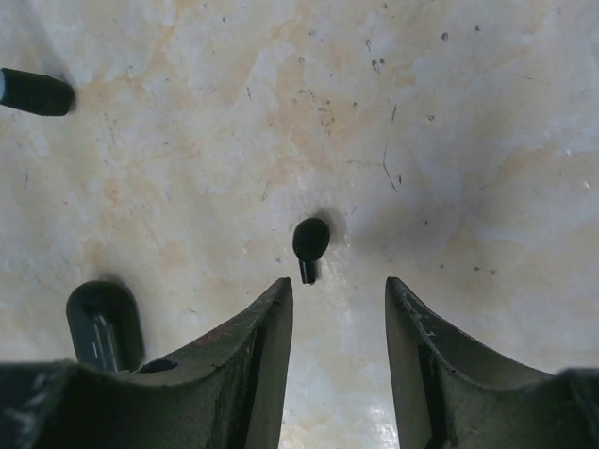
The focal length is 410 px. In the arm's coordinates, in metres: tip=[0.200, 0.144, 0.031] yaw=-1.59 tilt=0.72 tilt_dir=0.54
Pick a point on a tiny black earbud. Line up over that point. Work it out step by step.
Tiny black earbud: at (312, 231)
Going straight down, the gripper lands at: (362, 266)
Gap right in the image ≈ -0.018 m
Gap up in the image ≈ 0.015 m
Image right, in the arm's axes = (cos(yaw), sin(yaw)) = (cos(-1.59), sin(-1.59)) = (-0.019, -1.000)
Image up, in the arm's axes = (-sin(yaw), cos(yaw)) = (1.000, -0.019)
Move = gap right * image right + gap up * image up = -0.018 * (-0.019, -1.000) + 0.015 * (1.000, -0.019) = (0.015, 0.018) m
New position = tip + move = (0.200, 0.144) + (0.015, 0.018) = (0.215, 0.162) m
Distance to move = sqrt(0.015^2 + 0.018^2) = 0.023 m
Lined up before the move (within 0.02 m)? 0.023 >= 0.02, so no
